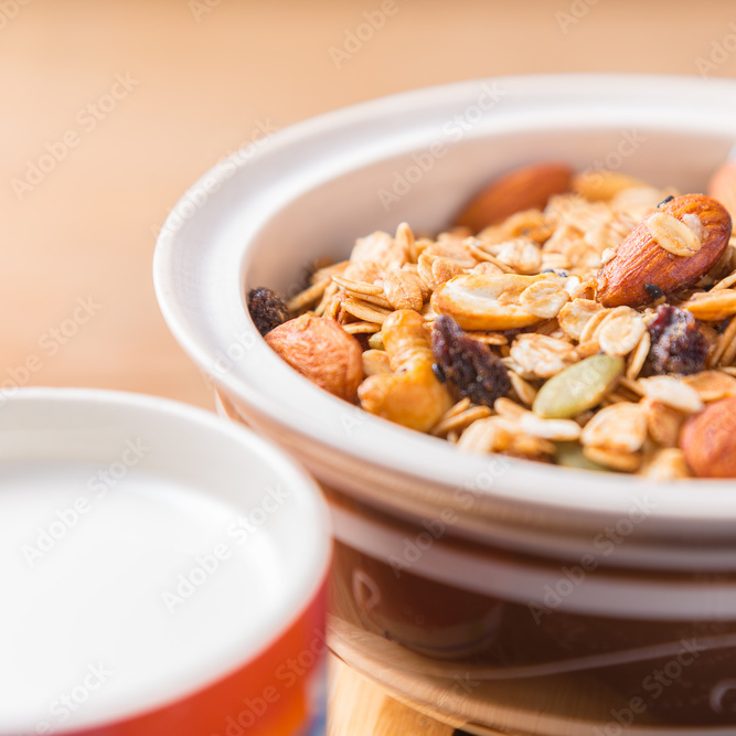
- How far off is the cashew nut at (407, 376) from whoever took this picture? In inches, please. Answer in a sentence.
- The picture puts the cashew nut at (407, 376) at a depth of 7.9 in.
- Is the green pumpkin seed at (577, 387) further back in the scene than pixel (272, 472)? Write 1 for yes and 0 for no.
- 1
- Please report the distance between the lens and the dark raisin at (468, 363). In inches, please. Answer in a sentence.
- The range from the camera to the dark raisin at (468, 363) is 8.0 in.
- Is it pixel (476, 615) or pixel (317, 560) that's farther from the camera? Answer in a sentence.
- Measured from the camera, the farther of pixel (476, 615) and pixel (317, 560) is pixel (476, 615).
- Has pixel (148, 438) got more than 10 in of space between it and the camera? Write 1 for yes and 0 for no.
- 0
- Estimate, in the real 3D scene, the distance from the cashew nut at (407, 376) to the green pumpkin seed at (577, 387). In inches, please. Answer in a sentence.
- The distance separating the cashew nut at (407, 376) and the green pumpkin seed at (577, 387) is roughly 0.9 in.
